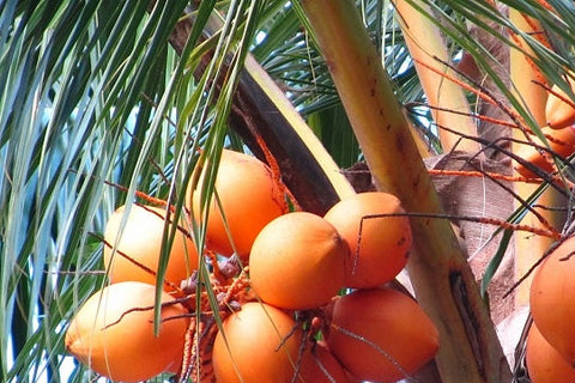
1. How far does the camera sit from the palm leaf stalk at [531, 190]?
3.12 meters
2. Can you tell how far the spot at pixel [107, 322] is from the camera?
2.54 meters
3. Depth of the spot at pixel [144, 289] from the viewer?
2.58 meters
4. So how far away from us is the spot at pixel [280, 318] in this picture?
2.50 meters
